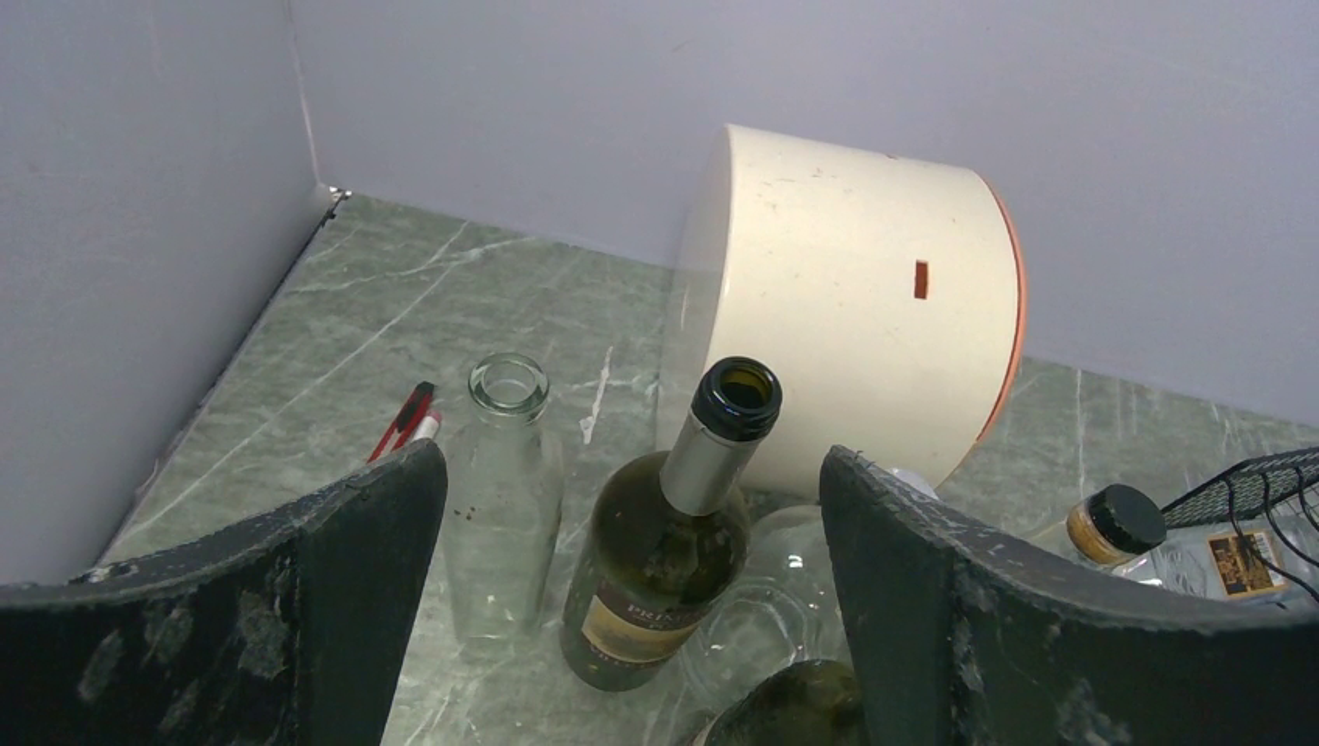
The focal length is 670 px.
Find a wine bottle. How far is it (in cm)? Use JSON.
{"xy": [661, 558], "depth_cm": 28.5}
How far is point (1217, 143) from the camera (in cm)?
52.6
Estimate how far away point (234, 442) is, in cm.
47.7
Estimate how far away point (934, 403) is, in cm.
36.8
